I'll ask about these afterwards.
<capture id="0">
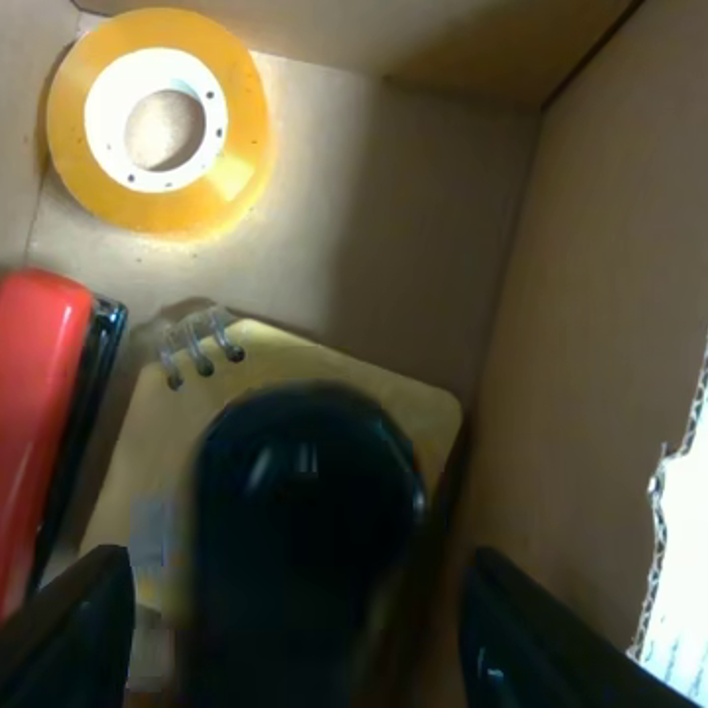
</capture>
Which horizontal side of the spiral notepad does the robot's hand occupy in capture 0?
Right.

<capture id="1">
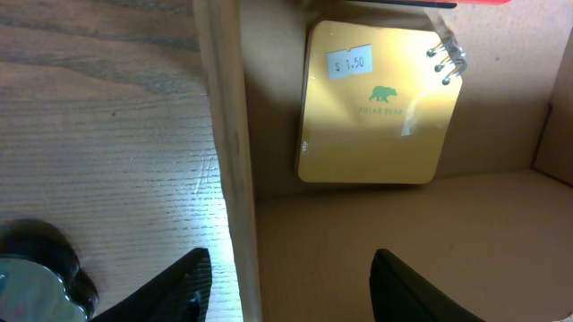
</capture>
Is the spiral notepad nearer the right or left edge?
Right.

